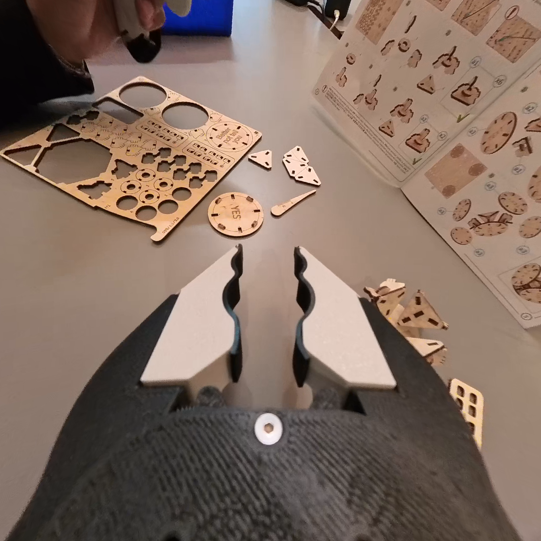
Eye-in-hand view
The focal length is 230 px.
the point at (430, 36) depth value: 21.4 cm.
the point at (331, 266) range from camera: 21.4 cm.
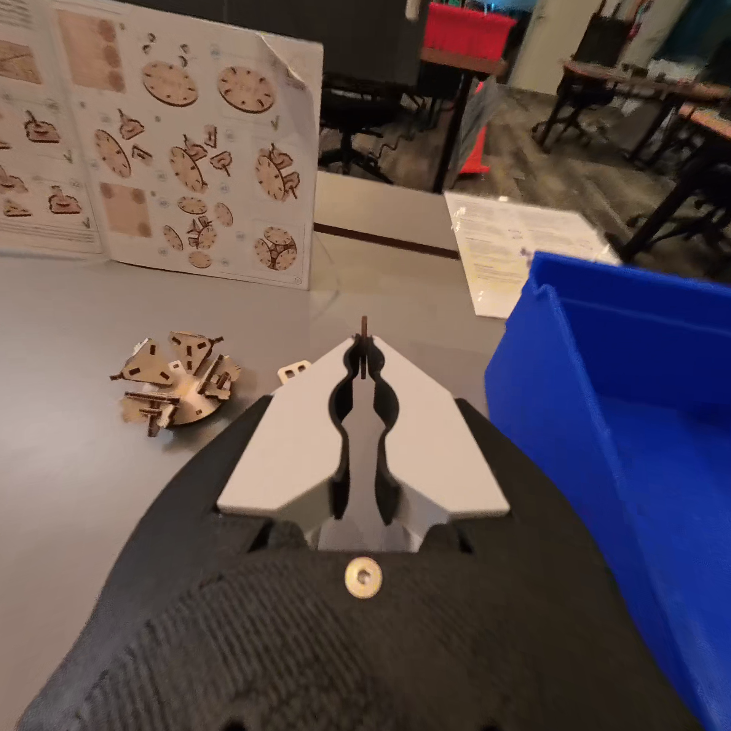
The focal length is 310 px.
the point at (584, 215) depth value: 233.9 cm.
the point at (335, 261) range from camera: 32.4 cm.
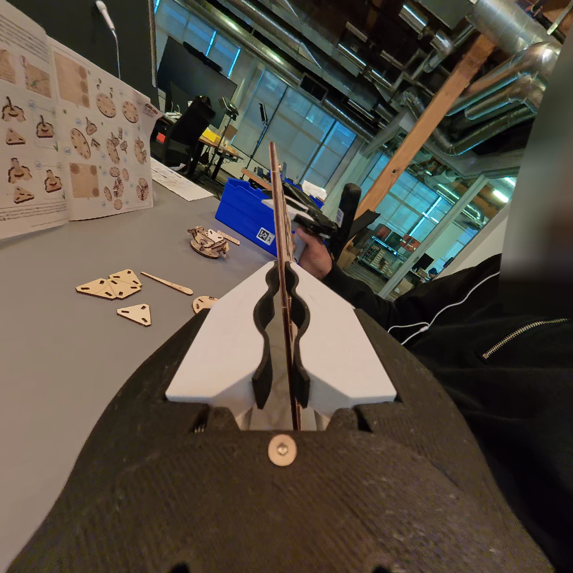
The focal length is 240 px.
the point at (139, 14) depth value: 36.3 cm.
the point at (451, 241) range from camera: 440.7 cm.
